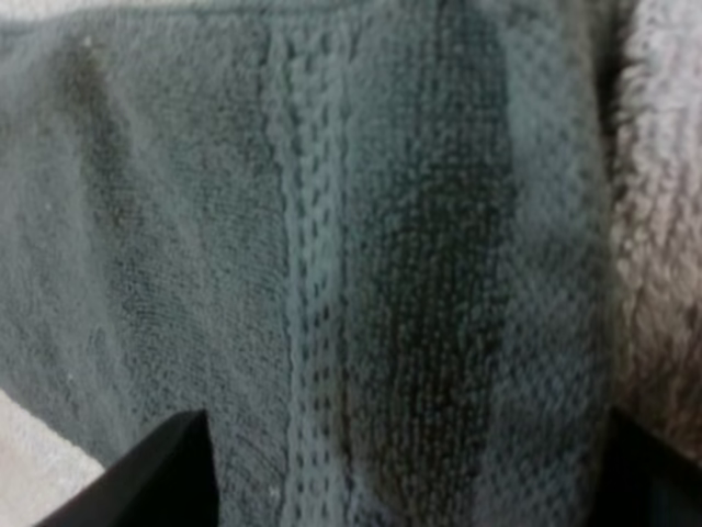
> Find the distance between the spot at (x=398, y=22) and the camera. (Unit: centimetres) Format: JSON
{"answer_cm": 12.7}
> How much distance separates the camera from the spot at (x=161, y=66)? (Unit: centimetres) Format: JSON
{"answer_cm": 18.2}
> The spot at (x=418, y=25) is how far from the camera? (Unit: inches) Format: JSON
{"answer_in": 4.9}
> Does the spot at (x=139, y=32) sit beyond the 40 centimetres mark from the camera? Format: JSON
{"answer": false}
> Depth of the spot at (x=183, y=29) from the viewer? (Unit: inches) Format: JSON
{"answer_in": 6.9}
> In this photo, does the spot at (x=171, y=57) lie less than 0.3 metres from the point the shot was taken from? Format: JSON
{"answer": true}
